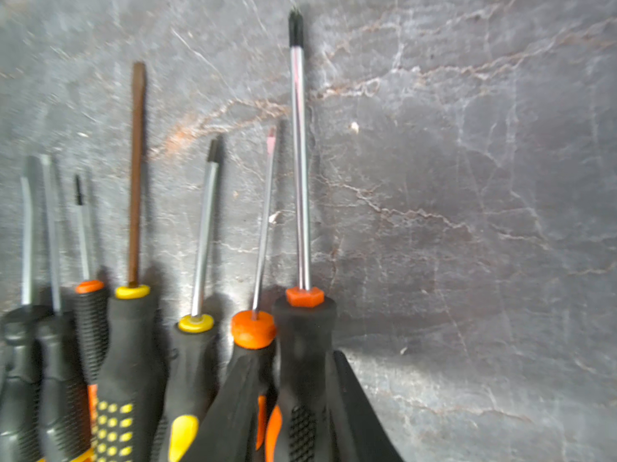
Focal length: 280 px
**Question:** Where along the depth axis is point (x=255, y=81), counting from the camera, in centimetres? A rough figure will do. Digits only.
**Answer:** 12

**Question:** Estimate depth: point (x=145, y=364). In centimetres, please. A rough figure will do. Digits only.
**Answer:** 12

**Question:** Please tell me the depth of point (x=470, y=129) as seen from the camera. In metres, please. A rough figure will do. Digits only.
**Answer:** 0.11

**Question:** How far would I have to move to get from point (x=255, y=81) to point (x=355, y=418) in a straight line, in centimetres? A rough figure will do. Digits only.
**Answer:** 12

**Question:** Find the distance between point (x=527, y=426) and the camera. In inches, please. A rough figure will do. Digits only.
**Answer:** 5

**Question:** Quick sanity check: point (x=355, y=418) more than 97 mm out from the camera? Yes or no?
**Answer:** No

